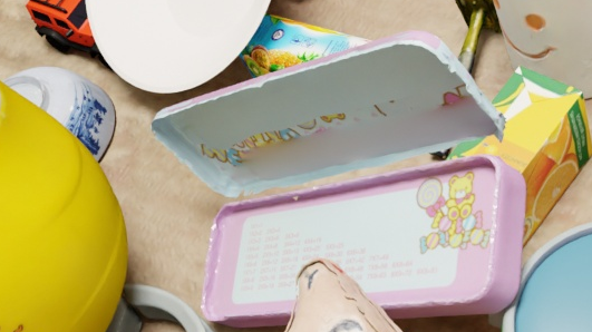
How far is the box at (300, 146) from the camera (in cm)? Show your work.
Opposite edges: (151, 127), (504, 127)
Physical size ≈ 18.1 cm
Apparent size = 504 - 151 = 353 px
Focal length ≈ 1020 px
Depth = focal length × physical size / apparent size = 1020 × 18.1 / 353 = 52.3 cm
